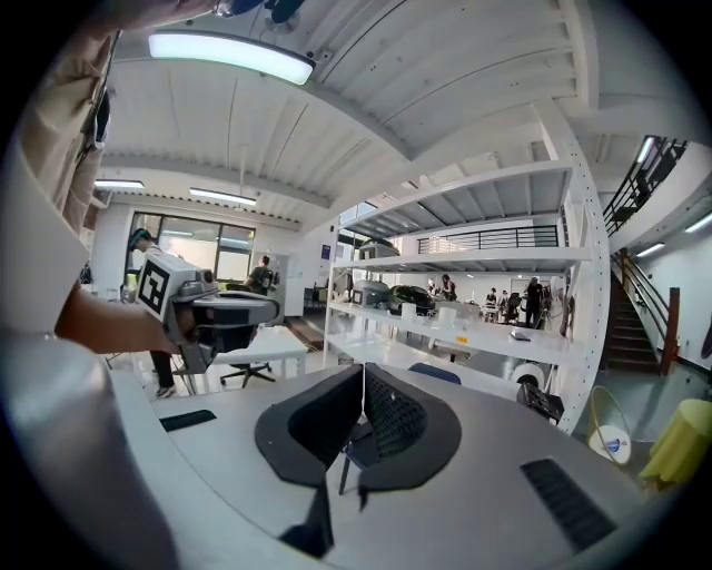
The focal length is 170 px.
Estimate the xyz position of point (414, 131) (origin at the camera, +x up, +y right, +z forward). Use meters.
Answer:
(1.624, 0.534, 1.392)

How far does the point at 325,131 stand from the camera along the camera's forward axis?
149.4cm

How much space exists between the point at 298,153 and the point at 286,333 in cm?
225.8

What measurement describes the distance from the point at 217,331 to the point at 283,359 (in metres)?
0.98

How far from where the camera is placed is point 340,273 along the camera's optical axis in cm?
557.0

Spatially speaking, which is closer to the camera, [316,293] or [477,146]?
[477,146]

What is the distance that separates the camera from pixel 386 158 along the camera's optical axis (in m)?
1.91

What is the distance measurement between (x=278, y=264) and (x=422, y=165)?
12.737 feet

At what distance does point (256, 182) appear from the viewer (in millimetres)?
2293

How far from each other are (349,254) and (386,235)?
419.6 cm

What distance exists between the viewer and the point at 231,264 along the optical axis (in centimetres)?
388.5

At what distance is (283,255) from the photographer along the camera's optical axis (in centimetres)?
415.0

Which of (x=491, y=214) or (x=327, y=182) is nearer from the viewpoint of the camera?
(x=491, y=214)

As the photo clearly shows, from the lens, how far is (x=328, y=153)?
186.0 cm

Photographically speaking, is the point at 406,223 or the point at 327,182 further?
the point at 327,182

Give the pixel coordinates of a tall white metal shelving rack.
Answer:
[584,277]

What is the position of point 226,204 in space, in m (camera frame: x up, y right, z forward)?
(2.005, -3.479, 3.299)

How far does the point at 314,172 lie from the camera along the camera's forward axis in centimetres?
229.0
